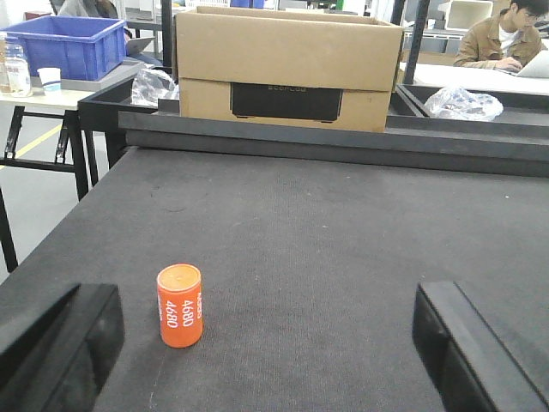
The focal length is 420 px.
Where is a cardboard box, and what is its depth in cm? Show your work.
Pixel: (254, 66)
Endpoints: (178, 59), (394, 76)
Apparent size = sqrt((394 - 178)^2 + (76 - 59)^2) = 217 px
Real size ≈ 46.1 cm
Distance from the camera = focal length * real size / apparent size = 420 * 46.1 / 217 = 89.2 cm
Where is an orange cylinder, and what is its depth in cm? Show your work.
Pixel: (180, 281)
Endpoints: (178, 263), (181, 347)
Apparent size = sqrt((181 - 178)^2 + (347 - 263)^2) = 84 px
Real size ≈ 8.9 cm
Distance from the camera = focal length * real size / apparent size = 420 * 8.9 / 84 = 44.5 cm
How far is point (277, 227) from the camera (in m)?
0.70
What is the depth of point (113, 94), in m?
1.52
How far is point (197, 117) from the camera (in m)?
0.96
